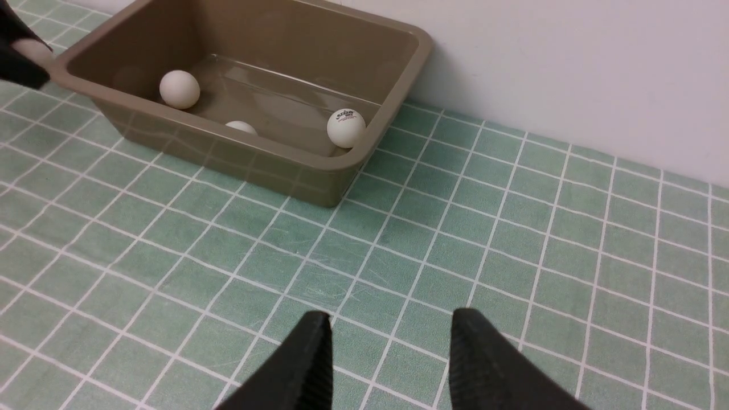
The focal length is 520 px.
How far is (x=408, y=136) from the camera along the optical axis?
22.12 inches

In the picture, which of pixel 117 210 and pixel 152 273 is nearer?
pixel 152 273

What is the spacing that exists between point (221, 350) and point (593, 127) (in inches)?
16.80

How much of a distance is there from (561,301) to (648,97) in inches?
8.85

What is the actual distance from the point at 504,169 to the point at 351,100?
0.19 metres

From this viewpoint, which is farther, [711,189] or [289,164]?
[711,189]

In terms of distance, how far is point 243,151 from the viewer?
0.45 m

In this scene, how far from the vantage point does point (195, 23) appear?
0.61 m

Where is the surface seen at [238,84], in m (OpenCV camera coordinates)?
(-0.159, -0.151, 0.601)

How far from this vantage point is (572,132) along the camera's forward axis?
562 mm

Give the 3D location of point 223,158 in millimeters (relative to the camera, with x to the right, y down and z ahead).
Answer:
(-141, -52, 481)

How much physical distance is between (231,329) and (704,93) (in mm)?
470

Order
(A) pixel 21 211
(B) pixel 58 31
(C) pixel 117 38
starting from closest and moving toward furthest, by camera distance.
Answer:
(A) pixel 21 211, (C) pixel 117 38, (B) pixel 58 31

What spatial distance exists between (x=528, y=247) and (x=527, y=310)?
6.7 centimetres

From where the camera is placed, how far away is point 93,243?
0.45 meters

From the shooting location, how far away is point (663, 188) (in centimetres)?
53.2

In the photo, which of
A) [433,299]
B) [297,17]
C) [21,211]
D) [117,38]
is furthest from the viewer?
[297,17]

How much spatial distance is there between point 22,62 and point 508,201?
0.46 metres

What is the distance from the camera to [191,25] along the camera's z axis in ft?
1.99

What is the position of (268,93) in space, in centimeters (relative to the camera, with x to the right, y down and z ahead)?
(-12.3, -13.9, 59.5)

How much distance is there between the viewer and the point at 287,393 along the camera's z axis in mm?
81

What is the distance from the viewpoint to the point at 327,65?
0.60m

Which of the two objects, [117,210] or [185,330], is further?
[117,210]
